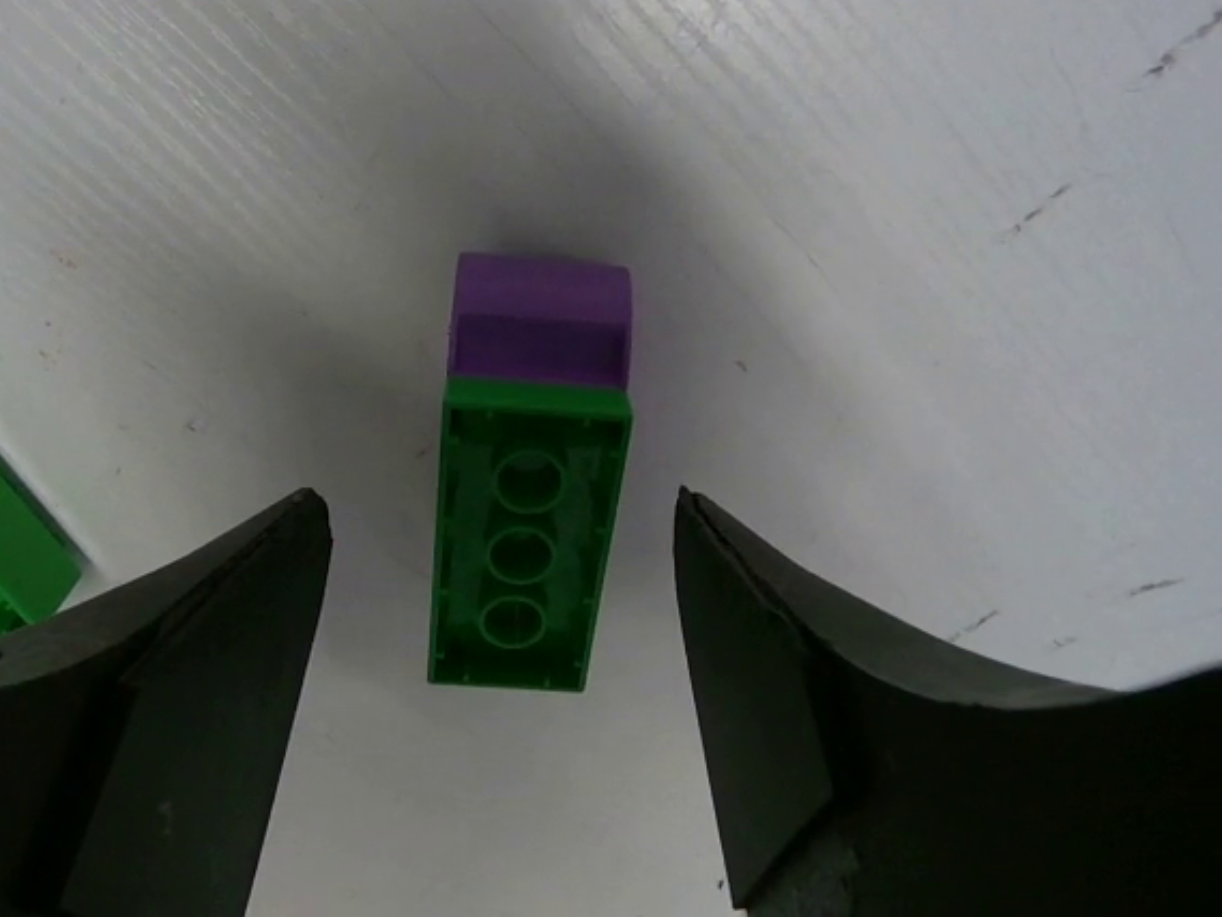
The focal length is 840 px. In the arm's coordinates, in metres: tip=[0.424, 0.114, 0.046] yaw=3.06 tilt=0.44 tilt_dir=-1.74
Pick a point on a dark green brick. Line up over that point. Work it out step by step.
Dark green brick: pixel (529, 533)
Where the gripper would land: (499, 507)
Gap right in the picture ≈ 0.005 m
Gap up in the picture ≈ -0.006 m
Picture right, in the arm's axes = (cos(yaw), sin(yaw)) = (cos(3.06), sin(3.06)) = (-0.997, 0.082)
Picture up, in the arm's axes = (-sin(yaw), cos(yaw)) = (-0.082, -0.997)
Move = gap right × picture right + gap up × picture up = 0.005 × (-0.997, 0.082) + (-0.006) × (-0.082, -0.997) = (-0.004, 0.006) m
Target = tip + move = (0.424, 0.114) + (-0.004, 0.006) = (0.420, 0.120) m
Length of the move = √((-0.004)² + 0.006²) = 0.007 m
Lined up before moving (within 0.02 m)? 0.007 < 0.02, so yes
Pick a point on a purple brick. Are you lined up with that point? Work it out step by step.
Purple brick: pixel (540, 316)
Where the gripper would land: (499, 507)
Gap right in the picture ≈ 0.007 m
Gap up in the picture ≈ 0.032 m
Picture right, in the arm's axes = (cos(yaw), sin(yaw)) = (cos(3.06), sin(3.06)) = (-0.997, 0.082)
Picture up, in the arm's axes = (-sin(yaw), cos(yaw)) = (-0.082, -0.997)
Move = gap right × picture right + gap up × picture up = 0.007 × (-0.997, 0.082) + 0.032 × (-0.082, -0.997) = (-0.010, -0.031) m
Target = tip + move = (0.424, 0.114) + (-0.010, -0.031) = (0.414, 0.083) m
Length of the move = √((-0.010)² + (-0.031)²) = 0.033 m
Lined up (within 0.02 m)? 0.033 ≥ 0.02, so no
